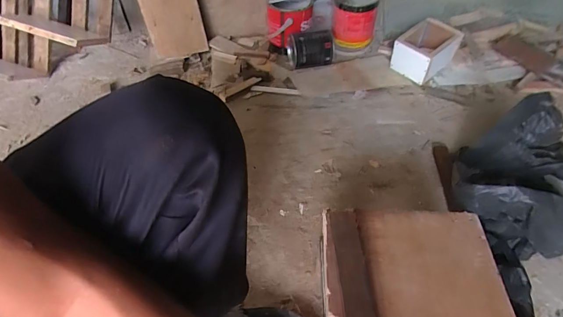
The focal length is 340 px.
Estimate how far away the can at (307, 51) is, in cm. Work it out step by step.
Edges: (286, 49), (333, 50)
Real size ≈ 15.0 cm
Size in pixels = √((333 − 286)² + (50 − 49)²) = 47 px
Depth = focal length × real size ÷ size in pixels = 340 × 15.0 ÷ 47 = 108.5 cm
